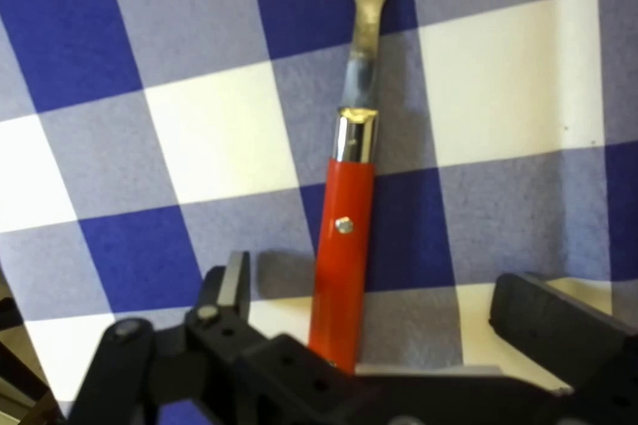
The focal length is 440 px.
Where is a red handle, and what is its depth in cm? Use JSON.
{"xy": [341, 264], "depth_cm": 14.6}
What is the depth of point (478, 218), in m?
0.142
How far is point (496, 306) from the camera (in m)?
0.155
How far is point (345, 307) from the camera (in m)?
0.150
